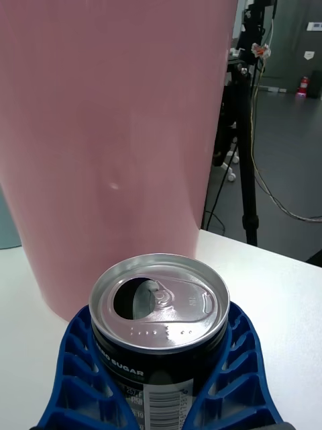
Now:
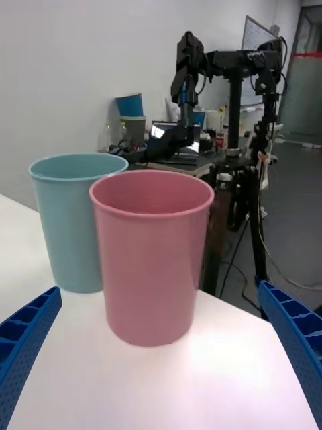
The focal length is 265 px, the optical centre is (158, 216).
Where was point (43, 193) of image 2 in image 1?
out of view
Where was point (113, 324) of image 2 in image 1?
[50, 300]
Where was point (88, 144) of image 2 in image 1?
hidden
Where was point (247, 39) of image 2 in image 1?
out of view
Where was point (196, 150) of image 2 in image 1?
hidden
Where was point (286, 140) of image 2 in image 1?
hidden
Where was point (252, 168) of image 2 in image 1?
[244, 70]
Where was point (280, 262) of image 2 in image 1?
[258, 206]
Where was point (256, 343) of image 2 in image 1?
[305, 299]
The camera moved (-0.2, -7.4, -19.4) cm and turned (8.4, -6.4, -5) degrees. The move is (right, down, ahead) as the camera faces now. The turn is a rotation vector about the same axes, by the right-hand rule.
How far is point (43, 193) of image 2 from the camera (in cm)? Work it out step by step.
In image 1: out of view, so can't triangulate
Depth ≈ 39.7 cm
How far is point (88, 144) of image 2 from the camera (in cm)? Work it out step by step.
In image 1: hidden, so can't triangulate
Depth ≈ 186.1 cm
